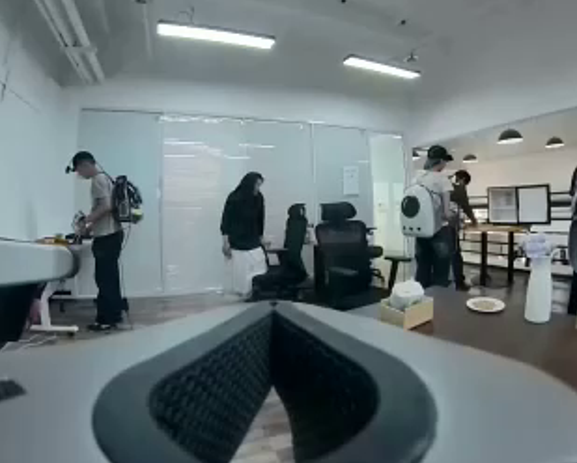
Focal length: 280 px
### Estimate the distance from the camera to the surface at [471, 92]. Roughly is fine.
The surface at [471, 92] has a depth from the camera of 367 cm.

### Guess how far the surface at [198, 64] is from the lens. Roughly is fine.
In camera coordinates, the surface at [198, 64] has a depth of 329 cm.

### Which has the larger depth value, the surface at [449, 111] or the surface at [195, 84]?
In this photo, of the surface at [449, 111] and the surface at [195, 84], the more distant one is the surface at [449, 111].

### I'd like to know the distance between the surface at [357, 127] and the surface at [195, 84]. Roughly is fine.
The surface at [357, 127] and the surface at [195, 84] sit about 270 cm from each other.

